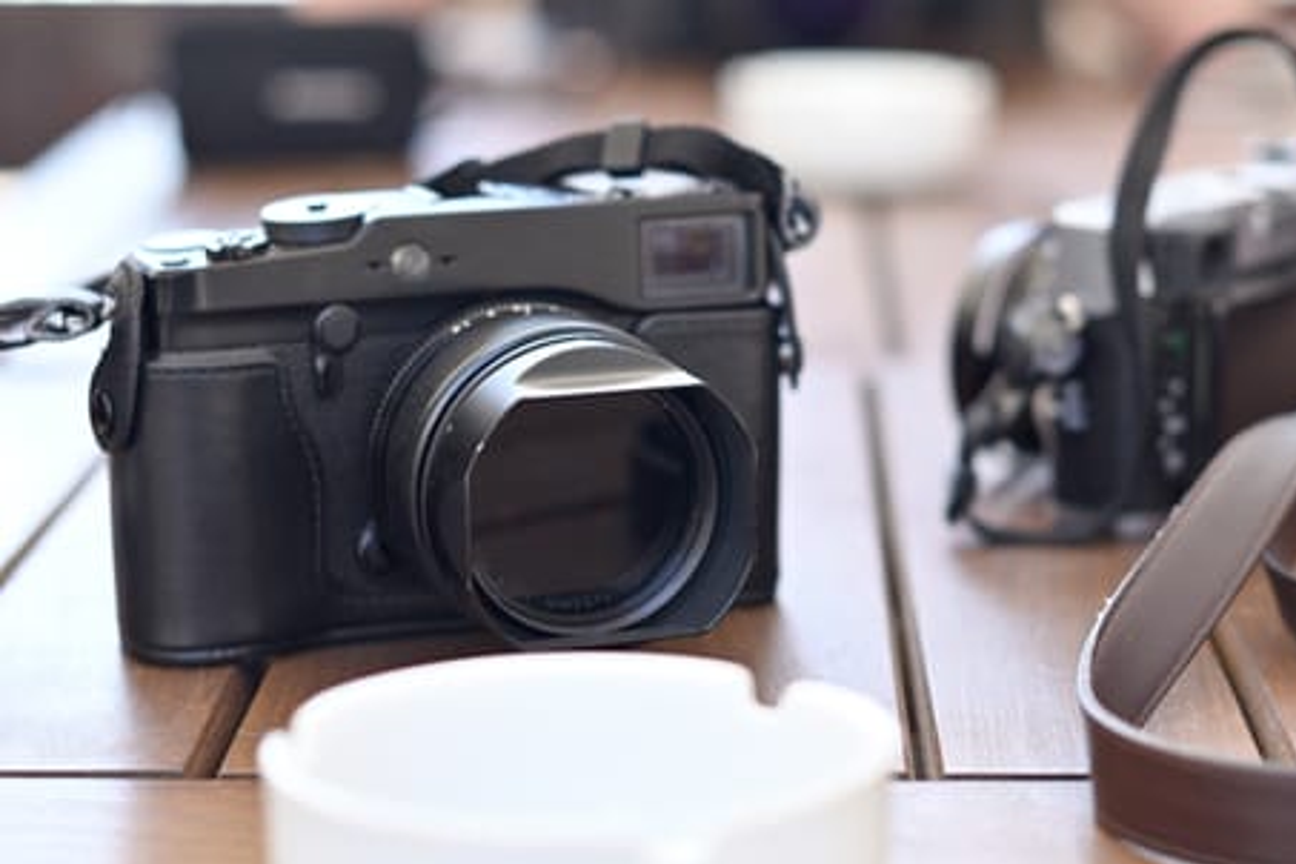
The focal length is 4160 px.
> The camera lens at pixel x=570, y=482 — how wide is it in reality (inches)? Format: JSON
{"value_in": 2.6}
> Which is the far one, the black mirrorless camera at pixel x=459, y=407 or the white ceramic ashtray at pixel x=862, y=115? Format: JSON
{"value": "white ceramic ashtray"}
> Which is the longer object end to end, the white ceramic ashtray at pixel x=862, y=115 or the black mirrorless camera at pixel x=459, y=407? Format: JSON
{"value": "black mirrorless camera"}
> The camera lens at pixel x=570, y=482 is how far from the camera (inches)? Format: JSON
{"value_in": 34.6}
